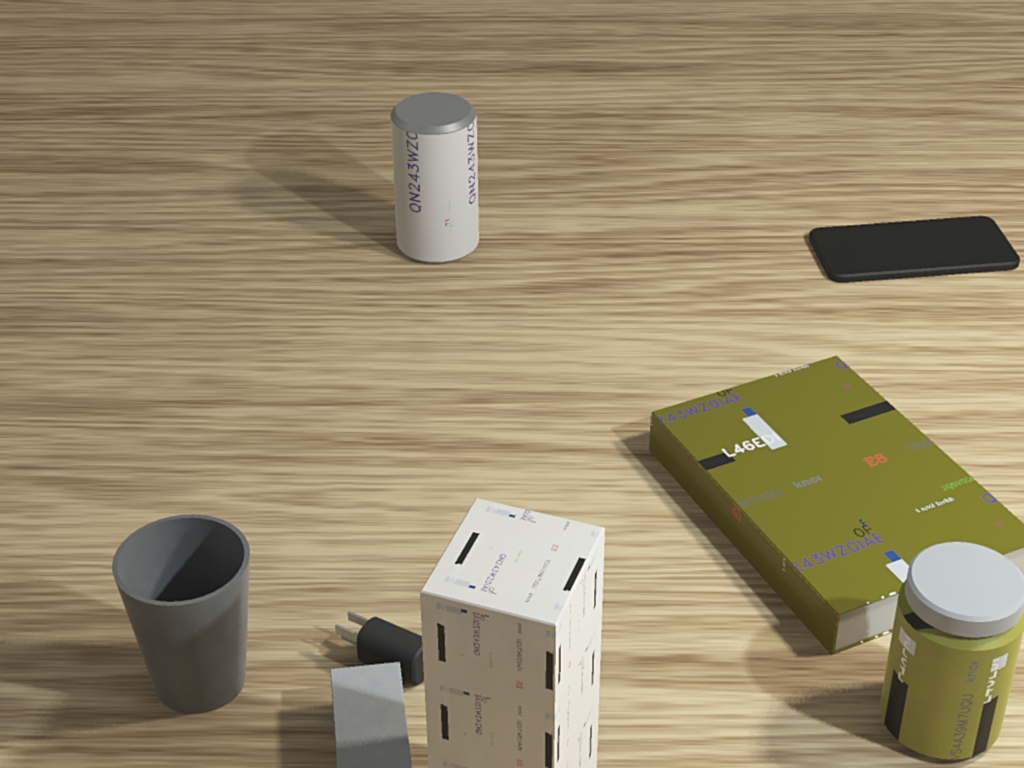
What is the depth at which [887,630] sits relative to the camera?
1039 mm

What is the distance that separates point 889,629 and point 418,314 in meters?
0.455

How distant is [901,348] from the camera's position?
4.198 feet

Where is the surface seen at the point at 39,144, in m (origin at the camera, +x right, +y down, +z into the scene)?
(-0.421, -0.213, 1.544)

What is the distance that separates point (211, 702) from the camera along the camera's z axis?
38.78 inches

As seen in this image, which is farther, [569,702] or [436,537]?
[436,537]

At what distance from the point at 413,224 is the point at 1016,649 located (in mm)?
618

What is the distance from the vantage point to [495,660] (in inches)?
31.52

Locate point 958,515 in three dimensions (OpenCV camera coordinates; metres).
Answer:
(0.277, 0.082, 1.075)

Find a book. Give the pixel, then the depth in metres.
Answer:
(826, 492), 1.094 metres

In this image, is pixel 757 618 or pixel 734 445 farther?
pixel 734 445

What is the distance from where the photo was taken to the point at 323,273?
4.486 ft

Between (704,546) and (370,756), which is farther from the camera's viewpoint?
(704,546)

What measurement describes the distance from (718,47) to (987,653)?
925 millimetres

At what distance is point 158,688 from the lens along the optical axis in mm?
985

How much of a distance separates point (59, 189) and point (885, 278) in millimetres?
694

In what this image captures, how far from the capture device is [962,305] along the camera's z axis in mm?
1326

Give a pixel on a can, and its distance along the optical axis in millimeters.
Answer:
(435,177), 1327 millimeters

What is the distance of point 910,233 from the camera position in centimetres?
139.6
